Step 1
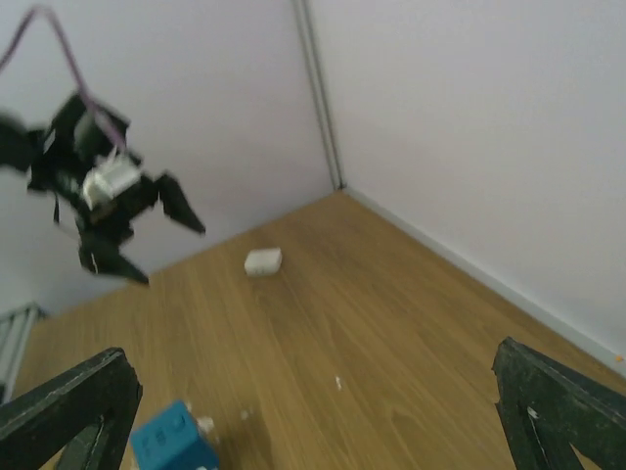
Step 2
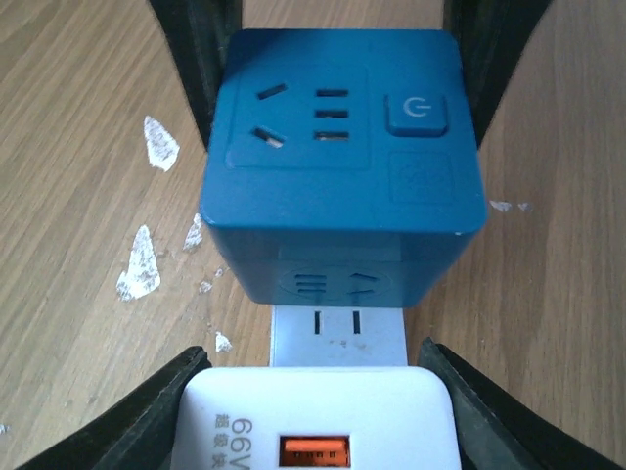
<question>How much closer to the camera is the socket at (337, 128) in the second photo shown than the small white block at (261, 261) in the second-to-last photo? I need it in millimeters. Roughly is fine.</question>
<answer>625 mm</answer>
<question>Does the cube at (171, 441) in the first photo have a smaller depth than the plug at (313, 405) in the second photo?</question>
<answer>no</answer>
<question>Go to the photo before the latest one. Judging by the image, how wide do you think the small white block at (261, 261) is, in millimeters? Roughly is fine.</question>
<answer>73 mm</answer>
